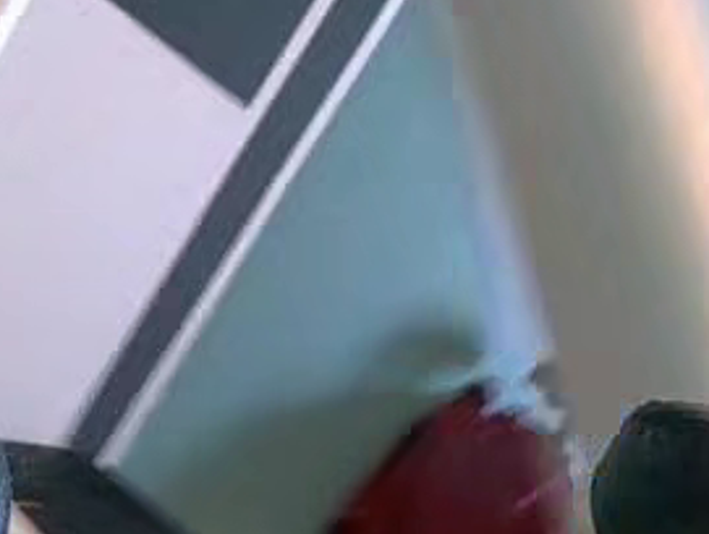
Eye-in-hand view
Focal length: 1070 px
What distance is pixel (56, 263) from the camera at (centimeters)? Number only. 85.9
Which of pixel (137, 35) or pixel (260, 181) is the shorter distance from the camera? pixel (137, 35)
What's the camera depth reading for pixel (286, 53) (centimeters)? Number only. 98.8
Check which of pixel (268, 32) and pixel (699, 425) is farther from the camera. pixel (268, 32)
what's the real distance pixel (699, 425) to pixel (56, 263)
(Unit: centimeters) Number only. 81.4
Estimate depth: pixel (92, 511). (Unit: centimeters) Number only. 80.1
